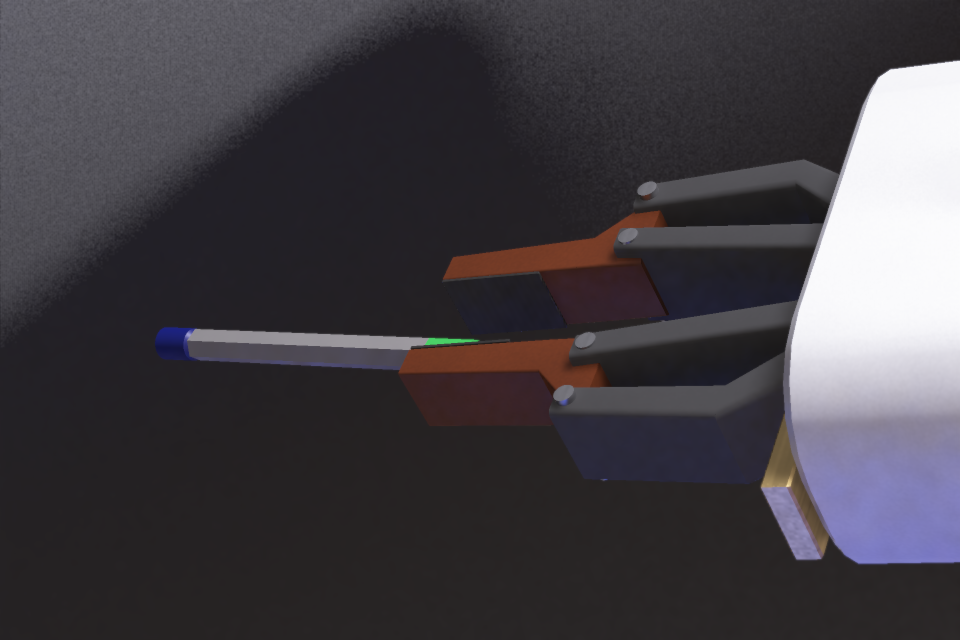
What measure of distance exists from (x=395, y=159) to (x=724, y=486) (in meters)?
0.321

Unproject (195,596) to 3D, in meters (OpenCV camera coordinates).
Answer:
(-0.086, 0.084, 0.700)

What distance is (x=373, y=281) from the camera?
665mm

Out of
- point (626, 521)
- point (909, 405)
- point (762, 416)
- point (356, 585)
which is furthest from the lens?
point (626, 521)

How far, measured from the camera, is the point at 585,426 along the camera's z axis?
46.3 centimetres

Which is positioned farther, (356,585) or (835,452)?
(356,585)

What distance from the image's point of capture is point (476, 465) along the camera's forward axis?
0.770 metres

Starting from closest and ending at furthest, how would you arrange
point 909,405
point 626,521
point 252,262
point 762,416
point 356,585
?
point 909,405, point 762,416, point 252,262, point 356,585, point 626,521

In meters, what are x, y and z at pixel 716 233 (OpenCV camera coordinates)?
(0.049, -0.018, 0.484)

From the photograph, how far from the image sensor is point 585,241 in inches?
19.90

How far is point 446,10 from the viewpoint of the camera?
2.014ft

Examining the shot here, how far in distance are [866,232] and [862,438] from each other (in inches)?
1.69

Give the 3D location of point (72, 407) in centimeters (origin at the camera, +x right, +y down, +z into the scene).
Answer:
(-10.7, 2.3, 60.6)

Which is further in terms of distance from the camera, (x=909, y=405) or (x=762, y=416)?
(x=762, y=416)

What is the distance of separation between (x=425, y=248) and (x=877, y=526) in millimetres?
269

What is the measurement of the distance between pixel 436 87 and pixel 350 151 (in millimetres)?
31

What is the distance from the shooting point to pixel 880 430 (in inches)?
16.22

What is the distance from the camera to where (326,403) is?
2.252 feet

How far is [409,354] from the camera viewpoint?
0.502 m

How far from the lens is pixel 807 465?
422mm

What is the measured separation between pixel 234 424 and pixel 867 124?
259mm

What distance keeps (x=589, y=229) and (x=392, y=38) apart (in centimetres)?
14.4

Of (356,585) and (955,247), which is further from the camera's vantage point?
(356,585)
